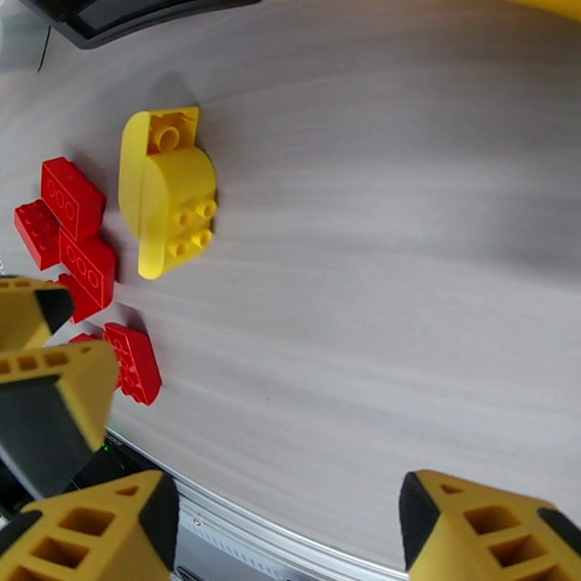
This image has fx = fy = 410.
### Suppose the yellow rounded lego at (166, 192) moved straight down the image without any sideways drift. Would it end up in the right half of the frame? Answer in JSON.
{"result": "no"}

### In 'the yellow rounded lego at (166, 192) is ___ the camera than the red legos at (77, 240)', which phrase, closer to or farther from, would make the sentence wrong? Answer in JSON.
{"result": "farther from"}

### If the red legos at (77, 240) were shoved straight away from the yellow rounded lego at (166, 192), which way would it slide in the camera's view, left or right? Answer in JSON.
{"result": "left"}

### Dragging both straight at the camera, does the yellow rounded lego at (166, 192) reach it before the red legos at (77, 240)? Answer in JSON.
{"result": "yes"}

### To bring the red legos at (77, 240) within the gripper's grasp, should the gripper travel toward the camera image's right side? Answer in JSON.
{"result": "no"}

